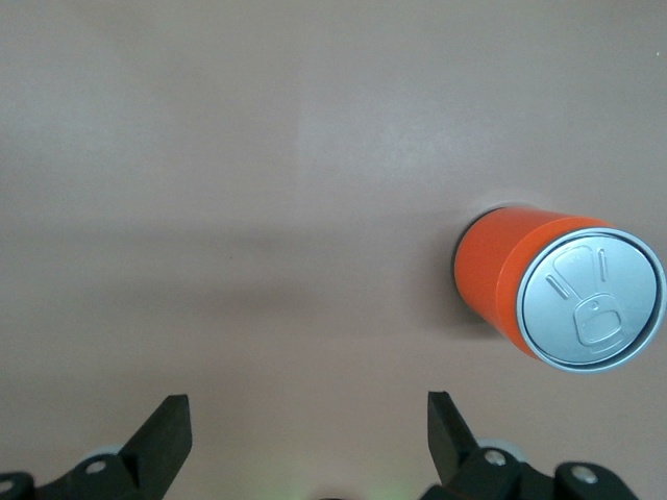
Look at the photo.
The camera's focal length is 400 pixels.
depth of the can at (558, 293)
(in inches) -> I'd say 17.1in.
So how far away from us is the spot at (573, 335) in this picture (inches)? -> Maybe 17.4in.
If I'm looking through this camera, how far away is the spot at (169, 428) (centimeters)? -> 13.2cm, roughly.
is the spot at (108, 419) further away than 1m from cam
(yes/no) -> no
